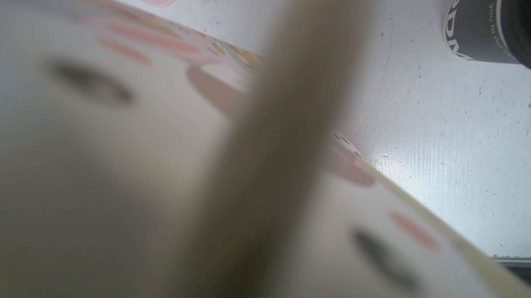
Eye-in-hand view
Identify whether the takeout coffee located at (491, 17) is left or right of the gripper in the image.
right
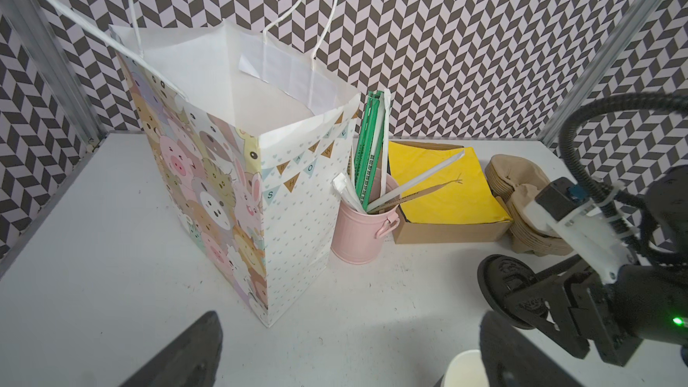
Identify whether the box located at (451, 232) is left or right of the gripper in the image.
right
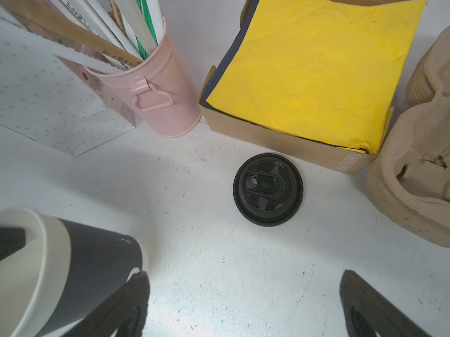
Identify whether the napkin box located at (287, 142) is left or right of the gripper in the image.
right
